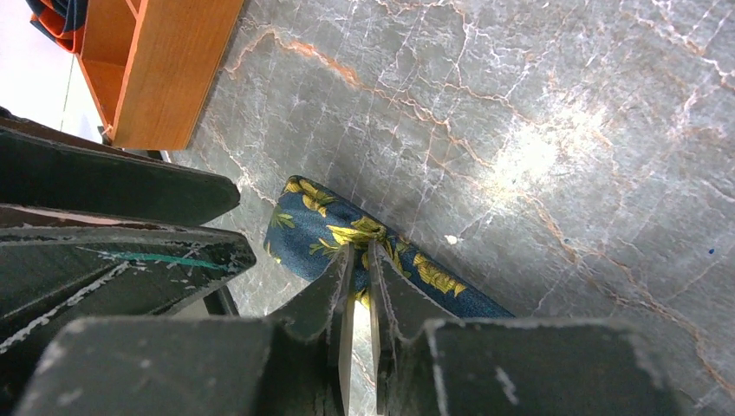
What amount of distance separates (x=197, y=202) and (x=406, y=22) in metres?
0.112

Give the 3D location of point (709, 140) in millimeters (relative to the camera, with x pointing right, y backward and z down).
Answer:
(85, -92, -17)

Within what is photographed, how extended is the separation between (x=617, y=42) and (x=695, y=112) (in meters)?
0.027

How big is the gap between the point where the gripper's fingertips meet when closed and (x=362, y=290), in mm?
16

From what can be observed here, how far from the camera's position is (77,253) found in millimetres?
100

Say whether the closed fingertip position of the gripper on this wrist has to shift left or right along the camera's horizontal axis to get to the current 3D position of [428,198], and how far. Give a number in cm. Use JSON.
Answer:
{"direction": "right", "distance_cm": 2.6}

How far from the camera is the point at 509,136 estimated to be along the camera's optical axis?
0.407 feet

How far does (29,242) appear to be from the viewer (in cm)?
9.2

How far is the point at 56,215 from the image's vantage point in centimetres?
9.8

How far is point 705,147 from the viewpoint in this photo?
0.305 ft

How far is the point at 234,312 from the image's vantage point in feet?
0.825

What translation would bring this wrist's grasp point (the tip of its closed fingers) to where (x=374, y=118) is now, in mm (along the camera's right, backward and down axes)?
(6, -11, -56)

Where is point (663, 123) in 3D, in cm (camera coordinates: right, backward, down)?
(7.8, -9.8, -2.3)

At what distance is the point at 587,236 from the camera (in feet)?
0.365

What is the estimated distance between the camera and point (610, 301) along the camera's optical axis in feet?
0.356

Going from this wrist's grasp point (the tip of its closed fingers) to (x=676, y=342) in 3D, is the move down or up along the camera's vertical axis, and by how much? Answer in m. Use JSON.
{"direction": "down", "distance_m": 0.019}

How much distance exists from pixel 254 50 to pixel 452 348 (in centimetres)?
22.0

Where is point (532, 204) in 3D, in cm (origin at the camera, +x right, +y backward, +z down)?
(5.4, -12.1, -0.1)

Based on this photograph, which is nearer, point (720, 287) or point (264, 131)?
point (720, 287)

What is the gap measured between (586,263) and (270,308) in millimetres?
171

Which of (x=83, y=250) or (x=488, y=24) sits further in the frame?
(x=488, y=24)

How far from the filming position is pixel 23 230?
0.295ft

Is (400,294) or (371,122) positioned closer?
(400,294)

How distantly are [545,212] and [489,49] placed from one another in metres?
0.058

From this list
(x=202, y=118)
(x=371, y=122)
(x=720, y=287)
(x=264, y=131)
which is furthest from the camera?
(x=202, y=118)

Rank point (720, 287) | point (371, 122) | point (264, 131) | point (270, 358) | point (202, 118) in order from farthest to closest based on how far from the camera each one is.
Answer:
1. point (202, 118)
2. point (264, 131)
3. point (371, 122)
4. point (720, 287)
5. point (270, 358)
